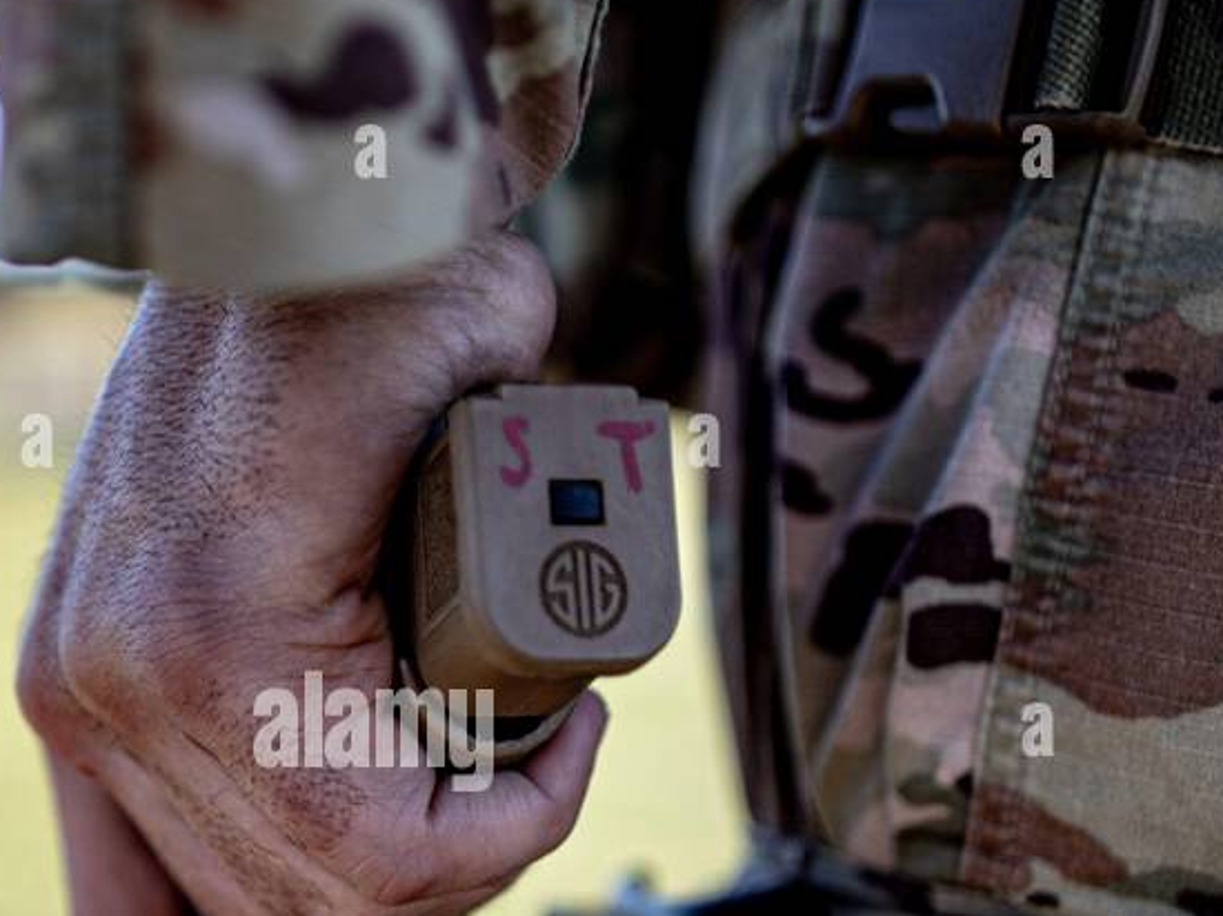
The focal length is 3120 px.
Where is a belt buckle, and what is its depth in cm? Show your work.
Location: (983, 41)
Opposite edges: (810, 98), (1166, 3)
Span in pixels = √((1166 − 810)² + (98 − 3)²) = 368 px
Physical span ≈ 6.3 cm
Depth = focal length × physical span ÷ span in pixels = 3120 × 6.3 ÷ 368 = 53.4 cm
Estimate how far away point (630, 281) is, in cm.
69.1
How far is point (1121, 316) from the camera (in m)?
0.52
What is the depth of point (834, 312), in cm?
56.4
